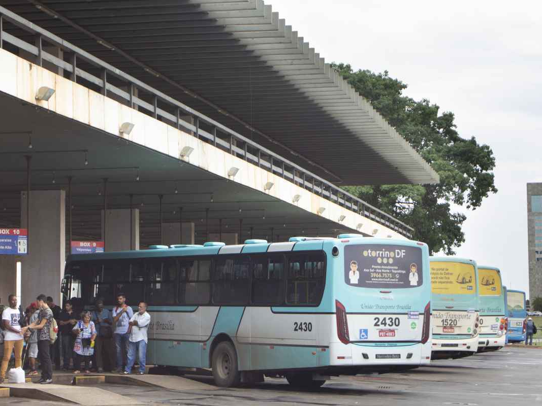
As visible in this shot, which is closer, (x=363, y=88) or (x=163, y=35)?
(x=163, y=35)

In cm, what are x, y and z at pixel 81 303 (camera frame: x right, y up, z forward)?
(-471, -249, 2515)

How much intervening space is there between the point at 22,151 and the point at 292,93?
12.8 metres

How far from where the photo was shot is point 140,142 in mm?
22244

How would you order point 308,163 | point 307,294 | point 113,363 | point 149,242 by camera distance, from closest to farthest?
point 307,294 < point 113,363 < point 308,163 < point 149,242

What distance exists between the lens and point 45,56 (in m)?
18.9

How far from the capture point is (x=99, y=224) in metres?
47.8

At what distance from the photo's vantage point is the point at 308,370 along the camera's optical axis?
62.9ft

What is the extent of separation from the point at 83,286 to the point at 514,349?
2846cm

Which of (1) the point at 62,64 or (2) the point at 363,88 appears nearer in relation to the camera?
(1) the point at 62,64

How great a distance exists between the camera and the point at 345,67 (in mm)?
65789

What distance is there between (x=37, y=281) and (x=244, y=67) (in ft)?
29.1

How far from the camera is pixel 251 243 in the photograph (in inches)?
828

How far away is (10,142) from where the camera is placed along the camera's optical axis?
21.9 metres

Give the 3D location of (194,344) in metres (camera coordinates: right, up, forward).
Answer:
(-1.61, -3.01, 21.52)

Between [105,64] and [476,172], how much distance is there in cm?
4627

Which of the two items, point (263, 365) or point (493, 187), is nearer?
point (263, 365)

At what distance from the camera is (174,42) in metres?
27.9

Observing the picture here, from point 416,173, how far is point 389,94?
45.9 ft

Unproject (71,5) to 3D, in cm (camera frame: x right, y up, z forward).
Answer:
(-485, 480, 2470)

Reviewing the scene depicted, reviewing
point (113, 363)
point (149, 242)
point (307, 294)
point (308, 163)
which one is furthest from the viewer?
point (149, 242)

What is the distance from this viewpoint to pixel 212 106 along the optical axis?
36.7 m

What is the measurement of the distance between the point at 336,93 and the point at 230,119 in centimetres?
619
